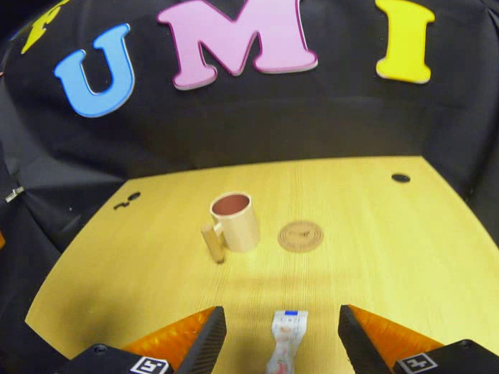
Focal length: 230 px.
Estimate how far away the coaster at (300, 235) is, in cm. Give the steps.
Real span ≈ 8.9 cm
Edges: (278, 236), (323, 236)
Apparent span = 323 - 278 = 45 px
Distance = focal length × real span / apparent span = 230 × 8.9 / 45 = 45.5 cm
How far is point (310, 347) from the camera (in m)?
0.259
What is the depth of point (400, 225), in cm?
41.4
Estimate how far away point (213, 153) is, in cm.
68.7
